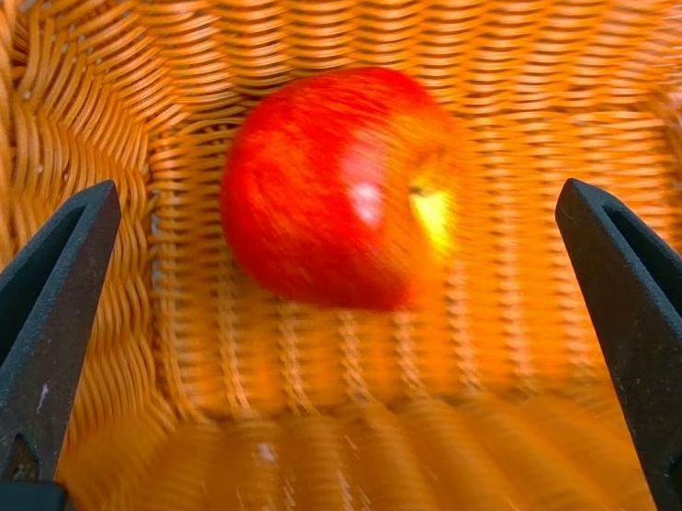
Is the apple seen at [339, 190]'s width bigger than 200 millimeters? No.
At what distance from the camera does the apple seen at [339, 190] appear? Tell me briefly. 167 millimeters.
